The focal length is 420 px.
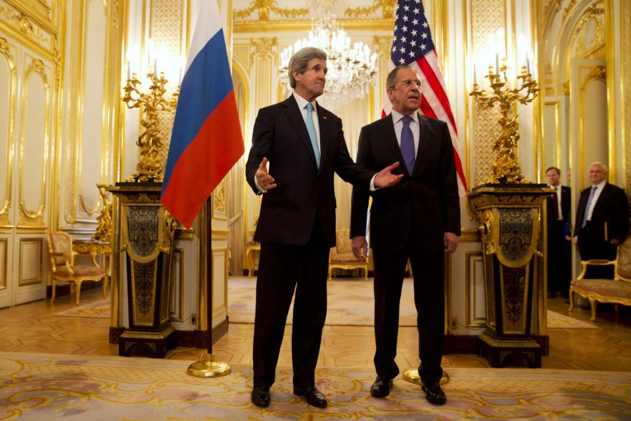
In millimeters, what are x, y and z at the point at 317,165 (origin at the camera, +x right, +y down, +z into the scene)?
(11, -215, 2008)

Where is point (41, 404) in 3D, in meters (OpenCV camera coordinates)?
(-1.28, 0.91, 1.96)

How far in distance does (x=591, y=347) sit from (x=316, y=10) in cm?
728

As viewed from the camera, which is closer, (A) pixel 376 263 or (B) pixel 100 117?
(A) pixel 376 263

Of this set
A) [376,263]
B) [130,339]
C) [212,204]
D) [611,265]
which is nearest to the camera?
[376,263]

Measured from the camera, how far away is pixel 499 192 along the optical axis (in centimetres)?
272

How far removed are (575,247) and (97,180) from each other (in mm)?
6866

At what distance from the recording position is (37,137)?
5277 millimetres

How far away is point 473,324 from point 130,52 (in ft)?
10.7

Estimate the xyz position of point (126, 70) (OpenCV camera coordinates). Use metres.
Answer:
(-1.44, -1.07, 3.20)

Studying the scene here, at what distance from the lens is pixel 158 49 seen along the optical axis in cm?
329

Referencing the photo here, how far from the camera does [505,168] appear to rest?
2.91 metres

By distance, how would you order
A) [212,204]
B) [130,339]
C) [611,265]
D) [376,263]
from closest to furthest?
[376,263] < [130,339] < [212,204] < [611,265]

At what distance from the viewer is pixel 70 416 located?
184 centimetres

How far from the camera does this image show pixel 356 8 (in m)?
8.44

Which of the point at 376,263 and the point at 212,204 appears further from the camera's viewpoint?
the point at 212,204

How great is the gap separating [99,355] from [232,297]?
2.76 metres

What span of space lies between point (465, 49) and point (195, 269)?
2.63m

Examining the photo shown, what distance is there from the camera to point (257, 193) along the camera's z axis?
6.07 feet

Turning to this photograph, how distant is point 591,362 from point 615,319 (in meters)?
1.95

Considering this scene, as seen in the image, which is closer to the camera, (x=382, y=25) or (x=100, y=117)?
(x=100, y=117)

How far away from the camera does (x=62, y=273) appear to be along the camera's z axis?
200 inches

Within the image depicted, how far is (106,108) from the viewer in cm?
673
